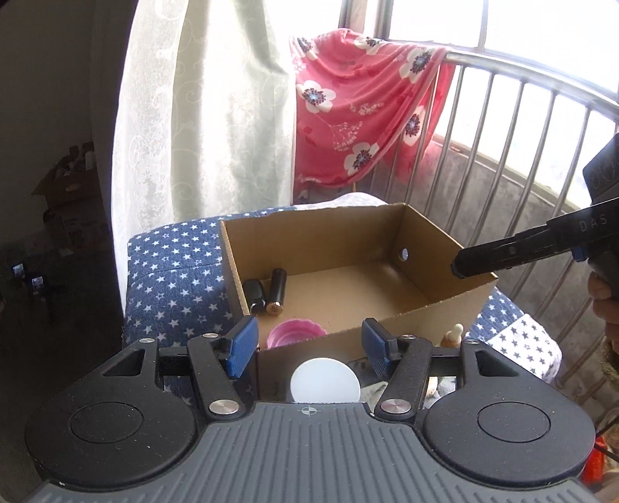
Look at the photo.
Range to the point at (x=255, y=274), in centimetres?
43.2

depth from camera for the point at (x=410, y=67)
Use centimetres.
109.5

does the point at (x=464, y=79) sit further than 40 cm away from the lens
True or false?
true

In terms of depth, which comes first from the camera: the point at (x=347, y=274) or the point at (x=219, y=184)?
point at (x=347, y=274)

